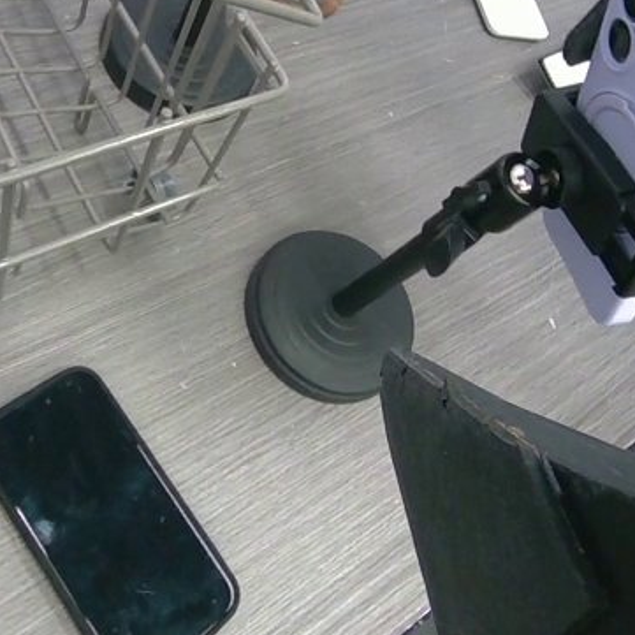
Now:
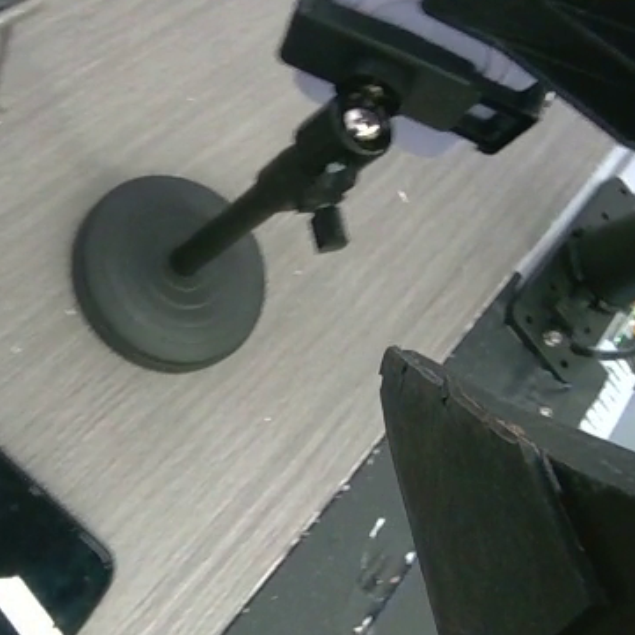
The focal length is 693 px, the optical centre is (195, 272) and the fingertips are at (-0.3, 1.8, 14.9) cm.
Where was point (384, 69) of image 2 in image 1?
[569, 157]
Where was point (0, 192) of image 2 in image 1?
[192, 253]
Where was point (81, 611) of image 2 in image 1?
[203, 632]
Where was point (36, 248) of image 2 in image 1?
[211, 305]
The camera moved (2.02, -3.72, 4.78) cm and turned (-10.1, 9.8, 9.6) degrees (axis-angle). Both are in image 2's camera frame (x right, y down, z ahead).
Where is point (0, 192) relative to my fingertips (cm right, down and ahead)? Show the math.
Match in image 1: (192, 253)
Lens distortion: small
Without the rotation = (192, 253) rotated by (10.1, -9.8, -9.6) degrees = (57, 139)
Shift in x = 57 - 0 = 57 px
Pixels from centre = 57 - 195 = -138 px
Depth = (focal length * move right - pixels from centre * move ahead) / shift = (693 * 2.02 - (-138) * 4.78) / 57 = (1399.86 - (-659.64)) / 57 = 2059.5 / 57 = 36.1 cm
Right of the camera = (x - centre x) * depth / focal length = (0 - 195) * 36.1 / 693 = -10.2 cm
Down from the camera = (y - centre y) * depth / focal length = (192 - 272) * 36.1 / 693 = -4.2 cm
Offset = (right, down, depth) - fingertips = (-10.2, -4.2, 36.1) - (-0.3, 1.8, 14.9) = (-9.9, -6.0, 21.2) cm
Between the fingers? no
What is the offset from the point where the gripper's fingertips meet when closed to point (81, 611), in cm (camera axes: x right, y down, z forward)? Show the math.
Match in image 1: (203, 632)
Lens distortion: small
Without the rotation = (203, 632) rotated by (10.1, -9.8, -9.6) degrees = (134, 494)
Shift in y = 494 - 611 = -117 px
Pixels from centre = 494 - 272 = 222 px
Depth = (focal length * move down - pixels from centre * move ahead) / shift = (693 * (-3.72) - 222 * 4.78) / (-117) = (-2577.96 - 1061.16) / (-117) = -3639.12 / (-117) = 31.1 cm
Right of the camera = (x - centre x) * depth / focal length = (81 - 195) * 31.1 / 693 = -5.1 cm
Down from the camera = (y - centre y) * depth / focal length = (611 - 272) * 31.1 / 693 = 15.2 cm
Offset = (right, down, depth) - fingertips = (-5.1, 15.2, 31.1) - (-0.3, 1.8, 14.9) = (-4.8, 13.4, 16.2) cm
Between the fingers? no
